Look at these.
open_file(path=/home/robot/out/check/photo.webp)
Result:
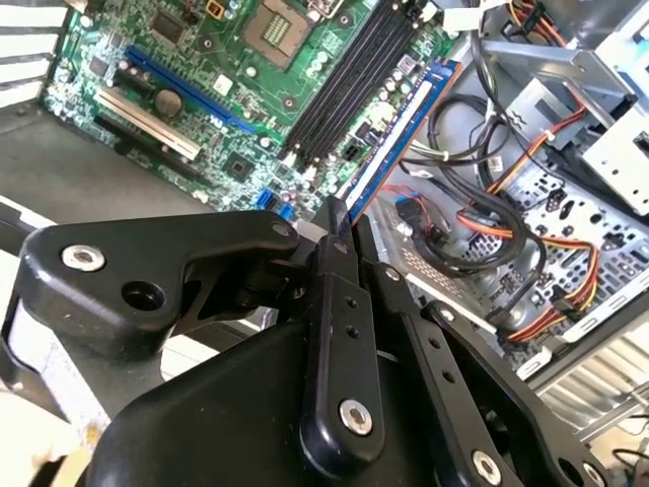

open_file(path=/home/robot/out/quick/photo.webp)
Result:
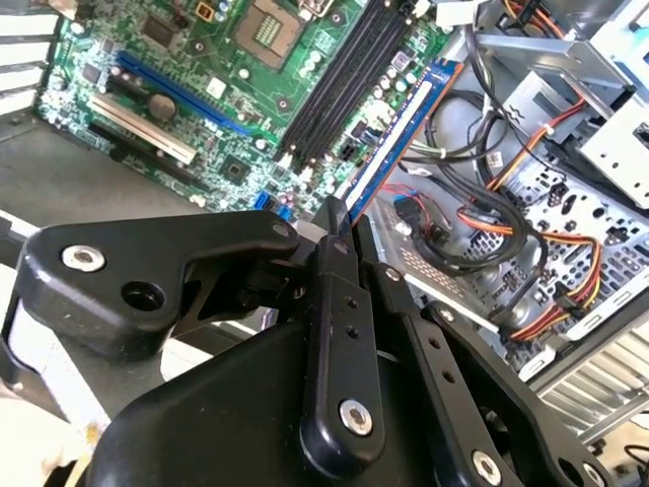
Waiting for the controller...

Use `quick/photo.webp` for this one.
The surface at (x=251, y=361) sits 73 mm from the camera.
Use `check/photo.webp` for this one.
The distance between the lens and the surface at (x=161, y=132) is 324 mm.
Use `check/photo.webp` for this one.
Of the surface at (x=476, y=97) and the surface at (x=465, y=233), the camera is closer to the surface at (x=476, y=97).
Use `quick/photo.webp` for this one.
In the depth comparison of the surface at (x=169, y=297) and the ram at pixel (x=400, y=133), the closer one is the surface at (x=169, y=297).
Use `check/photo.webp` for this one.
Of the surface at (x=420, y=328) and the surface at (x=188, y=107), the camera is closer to the surface at (x=420, y=328).
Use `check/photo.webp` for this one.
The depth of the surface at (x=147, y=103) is 324 mm.
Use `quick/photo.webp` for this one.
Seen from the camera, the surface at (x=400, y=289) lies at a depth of 121 mm.
